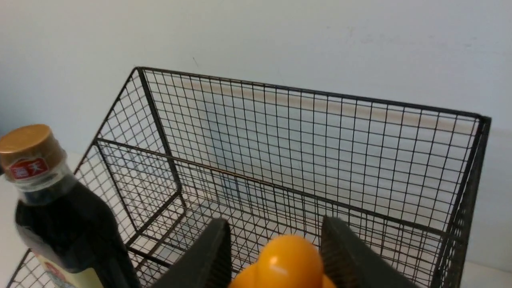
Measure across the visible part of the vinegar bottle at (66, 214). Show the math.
Actual size: about 6.2 cm
Endpoints: (26, 245), (94, 194)
Size in the image = sqrt((94 - 26)^2 + (245 - 194)^2) = 85 px
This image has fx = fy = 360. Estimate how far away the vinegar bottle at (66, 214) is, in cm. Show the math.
Depth = focal length * actual size / size in the image = 360 * 6.2 / 85 = 26.3 cm
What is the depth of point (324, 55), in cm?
36.3
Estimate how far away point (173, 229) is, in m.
0.54
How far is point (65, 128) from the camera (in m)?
0.67
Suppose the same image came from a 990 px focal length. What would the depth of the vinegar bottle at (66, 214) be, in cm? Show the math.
Depth = focal length * actual size / size in the image = 990 * 6.2 / 85 = 72.2 cm
